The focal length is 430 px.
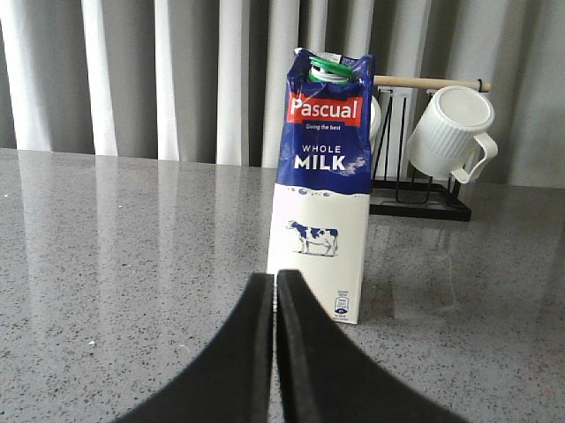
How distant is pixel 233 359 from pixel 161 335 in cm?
26.1

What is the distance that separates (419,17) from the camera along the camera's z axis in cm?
68.0

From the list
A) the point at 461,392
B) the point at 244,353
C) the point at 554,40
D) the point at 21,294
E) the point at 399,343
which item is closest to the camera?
the point at 244,353

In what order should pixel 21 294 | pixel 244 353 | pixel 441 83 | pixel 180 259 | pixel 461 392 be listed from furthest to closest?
pixel 441 83 → pixel 180 259 → pixel 21 294 → pixel 461 392 → pixel 244 353

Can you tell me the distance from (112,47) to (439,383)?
694 mm

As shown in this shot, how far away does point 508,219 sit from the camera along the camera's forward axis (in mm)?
591

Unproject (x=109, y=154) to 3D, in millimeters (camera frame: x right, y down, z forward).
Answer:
(-313, -68, 784)

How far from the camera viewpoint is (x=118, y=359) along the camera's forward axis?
0.938 ft

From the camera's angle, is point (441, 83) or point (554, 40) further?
point (554, 40)

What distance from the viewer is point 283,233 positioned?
31.2 cm

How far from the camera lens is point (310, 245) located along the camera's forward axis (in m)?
0.310

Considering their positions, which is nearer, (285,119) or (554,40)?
(285,119)

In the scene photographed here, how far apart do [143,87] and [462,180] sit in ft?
1.821

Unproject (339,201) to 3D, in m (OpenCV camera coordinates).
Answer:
(0.039, 0.006, 0.299)

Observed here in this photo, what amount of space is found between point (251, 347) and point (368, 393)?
0.074ft

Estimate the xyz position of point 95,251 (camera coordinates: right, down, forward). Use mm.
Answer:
(-183, 58, 427)

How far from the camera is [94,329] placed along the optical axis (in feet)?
1.031

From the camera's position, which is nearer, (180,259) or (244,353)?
(244,353)

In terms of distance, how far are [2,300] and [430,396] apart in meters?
0.322

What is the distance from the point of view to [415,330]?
0.334 meters

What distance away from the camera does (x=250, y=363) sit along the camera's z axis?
0.072 meters

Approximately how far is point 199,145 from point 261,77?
16.8 centimetres

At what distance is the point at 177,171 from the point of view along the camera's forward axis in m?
0.711
